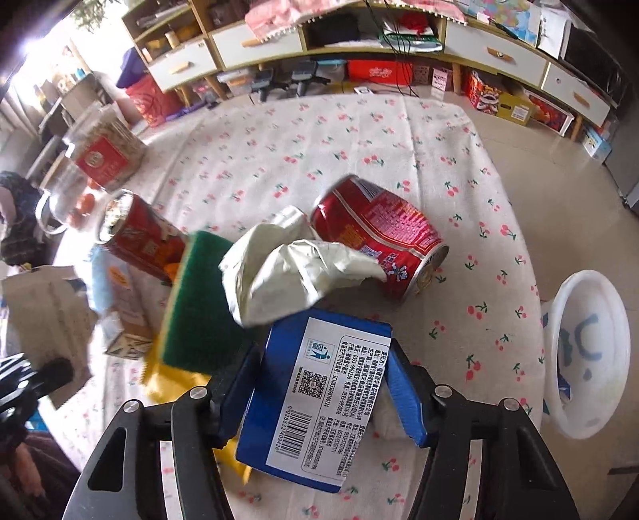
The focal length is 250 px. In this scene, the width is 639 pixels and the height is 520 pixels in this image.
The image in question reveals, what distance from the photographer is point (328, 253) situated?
4.15 inches

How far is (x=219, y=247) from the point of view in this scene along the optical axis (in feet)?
0.463

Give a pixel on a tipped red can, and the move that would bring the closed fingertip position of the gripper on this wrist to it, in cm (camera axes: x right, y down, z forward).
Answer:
[380,236], offset (3.5, -6.4, 1.8)

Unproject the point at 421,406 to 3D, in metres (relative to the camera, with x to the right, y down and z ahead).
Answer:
(0.032, 0.040, 0.067)

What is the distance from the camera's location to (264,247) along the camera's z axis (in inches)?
4.32

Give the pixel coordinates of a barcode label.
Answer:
(320, 400)

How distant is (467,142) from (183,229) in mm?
327

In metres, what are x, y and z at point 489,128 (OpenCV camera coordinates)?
(0.637, -0.577, 0.631)

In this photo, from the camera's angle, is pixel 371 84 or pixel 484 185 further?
pixel 371 84

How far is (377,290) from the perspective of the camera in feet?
0.548

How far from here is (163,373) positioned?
153mm

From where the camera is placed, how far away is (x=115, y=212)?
5.26 inches

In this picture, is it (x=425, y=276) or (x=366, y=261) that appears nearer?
(x=366, y=261)

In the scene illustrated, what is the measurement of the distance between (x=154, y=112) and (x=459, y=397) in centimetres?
162.1

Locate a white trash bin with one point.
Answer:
(587, 352)

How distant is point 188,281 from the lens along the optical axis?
0.409 ft

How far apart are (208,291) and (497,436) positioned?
0.150 m

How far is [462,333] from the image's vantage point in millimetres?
148

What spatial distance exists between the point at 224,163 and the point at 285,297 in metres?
0.222
